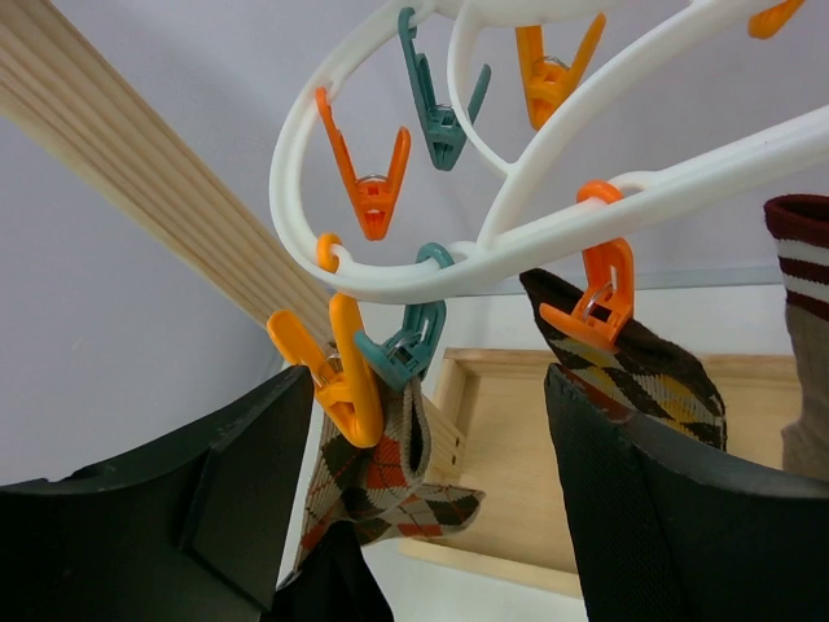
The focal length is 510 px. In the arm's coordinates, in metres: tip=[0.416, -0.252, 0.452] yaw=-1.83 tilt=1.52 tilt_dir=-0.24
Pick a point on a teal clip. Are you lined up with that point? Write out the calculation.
Teal clip: at (444, 135)
Where the gripper would land, going straight down: (596, 590)
Gap right in the picture ≈ 0.014 m (as if seen from straight overhead; perspective puts the point's pixel left of the landing spot)
Gap up in the picture ≈ 0.096 m
Picture right, in the arm's axes = (cos(yaw), sin(yaw)) = (cos(-1.83), sin(-1.83)) = (-0.256, -0.967)
Picture up, in the arm's axes = (-sin(yaw), cos(yaw)) = (0.967, -0.256)
Move = gap right · picture right + gap up · picture up = 0.014 · (-0.256, -0.967) + 0.096 · (0.967, -0.256) = (0.089, -0.038) m
Target = tip + move = (0.416, -0.252) + (0.089, -0.038) = (0.505, -0.290) m
Distance to move = √(0.089² + (-0.038)²) = 0.097 m
Lined up (within 0.02 m)? 0.097 ≥ 0.02, so no
